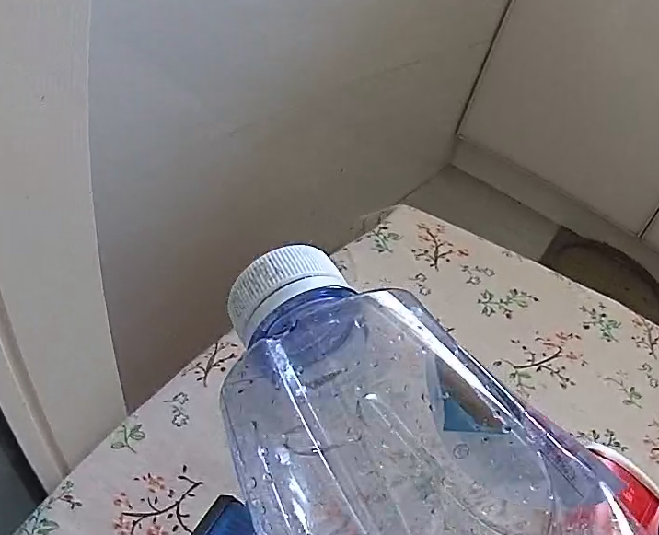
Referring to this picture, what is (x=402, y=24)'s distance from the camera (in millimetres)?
647

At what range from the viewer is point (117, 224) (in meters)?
0.438

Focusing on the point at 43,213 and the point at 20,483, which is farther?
the point at 20,483

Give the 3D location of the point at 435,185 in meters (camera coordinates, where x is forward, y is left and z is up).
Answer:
(1.062, -0.197, 0.158)

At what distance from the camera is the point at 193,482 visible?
0.296 metres

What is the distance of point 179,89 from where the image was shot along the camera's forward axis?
422mm

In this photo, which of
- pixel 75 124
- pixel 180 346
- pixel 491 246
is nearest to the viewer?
pixel 75 124

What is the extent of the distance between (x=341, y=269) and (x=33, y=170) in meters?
0.280

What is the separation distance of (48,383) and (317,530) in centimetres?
20.7

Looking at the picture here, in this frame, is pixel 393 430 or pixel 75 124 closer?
pixel 393 430

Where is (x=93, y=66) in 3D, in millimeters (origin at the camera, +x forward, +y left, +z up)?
(338, 160, 134)

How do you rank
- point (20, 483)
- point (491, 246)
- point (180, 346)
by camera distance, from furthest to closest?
1. point (180, 346)
2. point (491, 246)
3. point (20, 483)

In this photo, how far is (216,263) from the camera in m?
0.603

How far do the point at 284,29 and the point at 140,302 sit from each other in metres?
0.276

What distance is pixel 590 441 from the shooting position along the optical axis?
340 millimetres

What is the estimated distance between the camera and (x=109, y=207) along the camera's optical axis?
1.378ft

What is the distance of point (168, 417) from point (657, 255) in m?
0.928

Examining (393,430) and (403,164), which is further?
(403,164)

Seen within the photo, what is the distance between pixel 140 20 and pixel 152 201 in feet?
0.523

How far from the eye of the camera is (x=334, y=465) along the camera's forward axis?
4.65 inches

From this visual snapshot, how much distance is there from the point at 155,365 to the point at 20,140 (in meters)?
0.429

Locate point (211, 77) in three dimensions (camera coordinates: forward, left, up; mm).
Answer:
(443, 102, 155)

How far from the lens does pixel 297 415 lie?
0.412 ft
